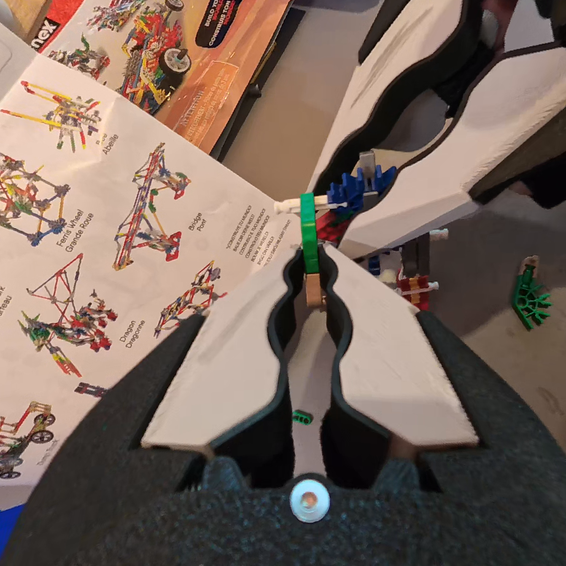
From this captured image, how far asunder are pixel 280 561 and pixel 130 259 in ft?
0.471

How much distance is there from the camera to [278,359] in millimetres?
82

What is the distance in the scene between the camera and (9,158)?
0.150 m

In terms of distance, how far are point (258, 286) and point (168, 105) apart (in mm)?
285

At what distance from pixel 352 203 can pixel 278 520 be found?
0.122 metres

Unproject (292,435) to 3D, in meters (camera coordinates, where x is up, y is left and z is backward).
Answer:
(-0.114, -0.010, -0.254)

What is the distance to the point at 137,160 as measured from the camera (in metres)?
0.159

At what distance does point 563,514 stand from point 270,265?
94mm

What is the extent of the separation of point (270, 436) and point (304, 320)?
0.197 meters

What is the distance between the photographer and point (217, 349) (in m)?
0.085

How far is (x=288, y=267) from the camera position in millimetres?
117

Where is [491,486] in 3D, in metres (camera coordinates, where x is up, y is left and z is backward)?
(-0.034, -0.035, -0.053)

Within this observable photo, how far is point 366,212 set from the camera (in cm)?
13.0

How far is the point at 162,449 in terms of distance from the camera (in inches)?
2.57

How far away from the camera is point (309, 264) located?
0.448ft

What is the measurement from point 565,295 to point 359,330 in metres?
0.224

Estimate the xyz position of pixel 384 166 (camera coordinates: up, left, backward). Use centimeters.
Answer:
(9.4, -8.5, -26.9)

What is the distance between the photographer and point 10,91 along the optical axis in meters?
0.153
